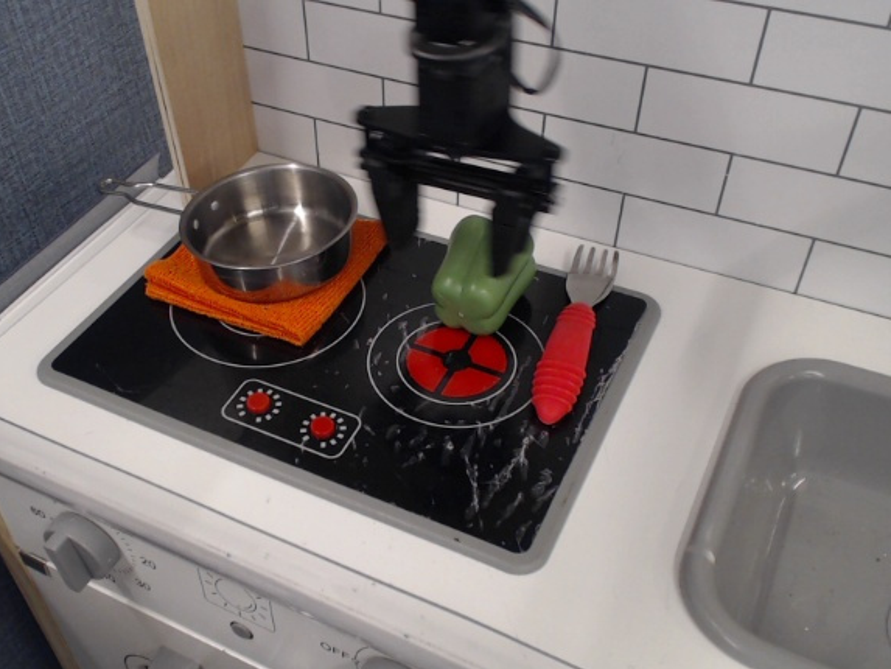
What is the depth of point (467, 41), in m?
0.384
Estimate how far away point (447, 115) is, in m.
0.412
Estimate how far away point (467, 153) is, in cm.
42.0
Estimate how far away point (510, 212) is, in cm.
42.7
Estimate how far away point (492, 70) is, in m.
0.409
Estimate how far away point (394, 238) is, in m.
0.474
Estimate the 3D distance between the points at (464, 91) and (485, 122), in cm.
2.6
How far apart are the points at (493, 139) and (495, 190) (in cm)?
2.4
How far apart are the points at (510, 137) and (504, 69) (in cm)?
3.0
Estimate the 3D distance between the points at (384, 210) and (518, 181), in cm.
7.2
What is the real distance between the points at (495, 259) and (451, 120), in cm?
7.2
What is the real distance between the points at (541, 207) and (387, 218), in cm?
7.9
